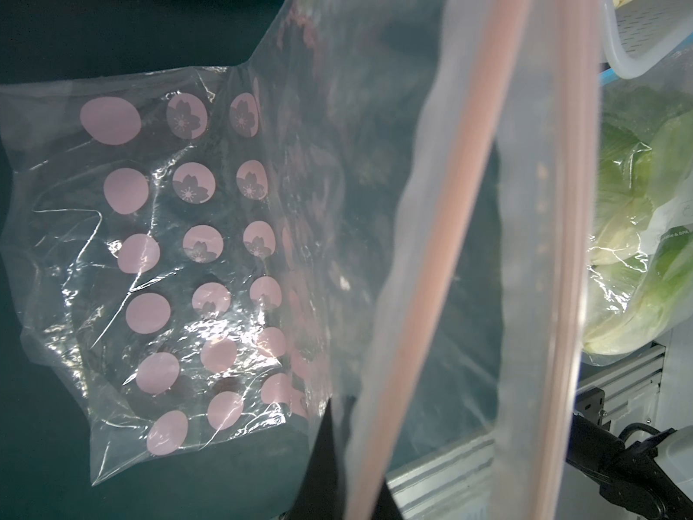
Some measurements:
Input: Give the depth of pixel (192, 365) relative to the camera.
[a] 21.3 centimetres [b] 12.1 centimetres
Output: [a]
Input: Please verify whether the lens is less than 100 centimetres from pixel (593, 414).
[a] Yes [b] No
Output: [a]
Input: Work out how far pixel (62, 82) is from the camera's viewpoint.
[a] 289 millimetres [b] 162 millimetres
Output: [b]
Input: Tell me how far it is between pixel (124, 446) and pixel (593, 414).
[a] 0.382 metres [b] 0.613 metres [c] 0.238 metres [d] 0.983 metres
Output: [b]
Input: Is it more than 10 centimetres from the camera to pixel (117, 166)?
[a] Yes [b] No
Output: [a]
